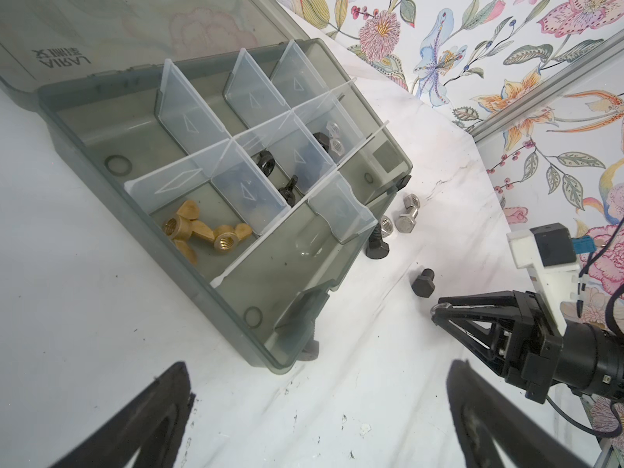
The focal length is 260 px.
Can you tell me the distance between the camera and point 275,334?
21.0 cm

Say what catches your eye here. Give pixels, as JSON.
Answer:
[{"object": "clear dividers", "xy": [188, 109]}]

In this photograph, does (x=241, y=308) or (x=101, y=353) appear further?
(x=241, y=308)

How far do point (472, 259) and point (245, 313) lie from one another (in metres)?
0.429

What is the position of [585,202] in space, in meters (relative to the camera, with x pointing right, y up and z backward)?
(0.637, 0.068, -0.587)

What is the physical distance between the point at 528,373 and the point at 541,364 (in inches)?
0.59

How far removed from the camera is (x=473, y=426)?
8.1 cm

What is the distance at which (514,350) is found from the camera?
0.823ft

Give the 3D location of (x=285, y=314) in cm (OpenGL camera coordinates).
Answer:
(-2.2, -6.2, -22.2)

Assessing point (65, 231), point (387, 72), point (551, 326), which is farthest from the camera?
point (387, 72)

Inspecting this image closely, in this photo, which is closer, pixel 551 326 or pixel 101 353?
pixel 101 353

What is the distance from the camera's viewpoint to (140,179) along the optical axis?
5.61 inches

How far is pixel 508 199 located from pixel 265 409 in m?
0.808

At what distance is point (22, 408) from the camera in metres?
0.134

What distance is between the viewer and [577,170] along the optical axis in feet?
1.974

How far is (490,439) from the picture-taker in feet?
0.251

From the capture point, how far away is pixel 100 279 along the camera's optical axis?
0.166 metres

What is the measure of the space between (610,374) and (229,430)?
12.59 inches
